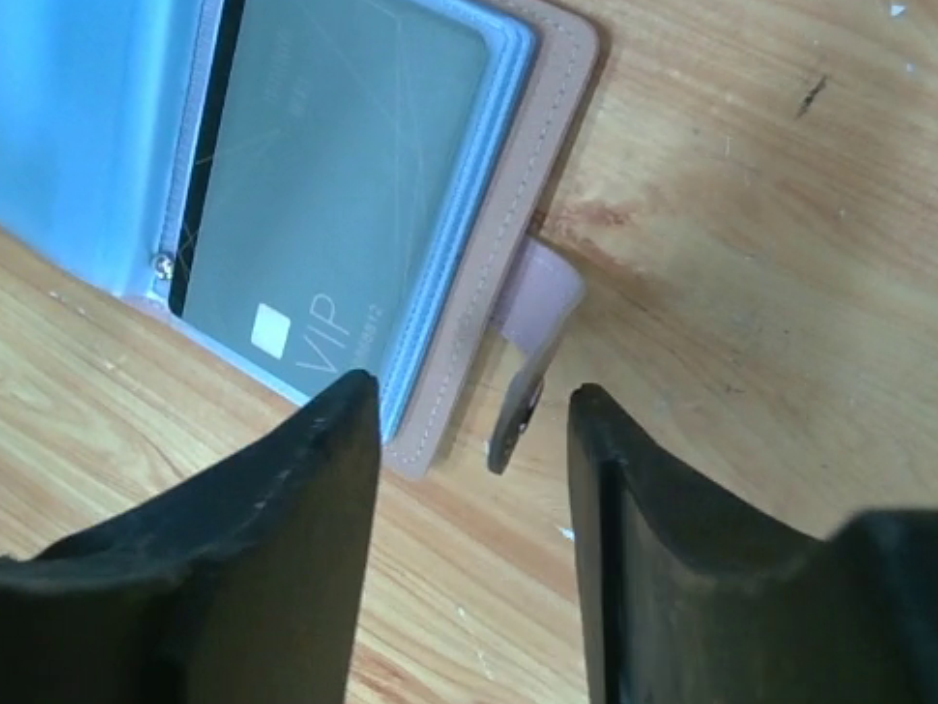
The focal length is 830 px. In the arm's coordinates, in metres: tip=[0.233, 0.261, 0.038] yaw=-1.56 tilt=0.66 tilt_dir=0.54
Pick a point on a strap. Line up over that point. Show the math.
Strap: pixel (544, 291)
Going straight down, the gripper lands at: (517, 346)
Gap right in the picture ≈ 0.006 m
Gap up in the picture ≈ 0.013 m
Picture right, in the arm's axes = (cos(yaw), sin(yaw)) = (cos(-1.56), sin(-1.56)) = (0.011, -1.000)
Picture up, in the arm's axes = (-sin(yaw), cos(yaw)) = (1.000, 0.011)
Move = gap right * picture right + gap up * picture up = 0.006 * (0.011, -1.000) + 0.013 * (1.000, 0.011) = (0.013, -0.006) m
New position = tip + move = (0.233, 0.261) + (0.013, -0.006) = (0.246, 0.255) m
Distance to move = sqrt(0.013^2 + (-0.006)^2) = 0.014 m
Lined up to begin with (within 0.02 m)? 0.014 < 0.02, so yes
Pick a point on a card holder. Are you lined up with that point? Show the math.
Card holder: pixel (254, 103)
Going straight down, the gripper lands at: (517, 346)
Gap right in the picture ≈ -0.050 m
Gap up in the picture ≈ 0.049 m
Picture right, in the arm's axes = (cos(yaw), sin(yaw)) = (cos(-1.56), sin(-1.56)) = (0.011, -1.000)
Picture up, in the arm's axes = (-sin(yaw), cos(yaw)) = (1.000, 0.011)
Move = gap right * picture right + gap up * picture up = -0.050 * (0.011, -1.000) + 0.049 * (1.000, 0.011) = (0.048, 0.051) m
New position = tip + move = (0.233, 0.261) + (0.048, 0.051) = (0.281, 0.312) m
Distance to move = sqrt(0.048^2 + 0.051^2) = 0.070 m
Lined up (within 0.02 m)? 0.070 >= 0.02, so no
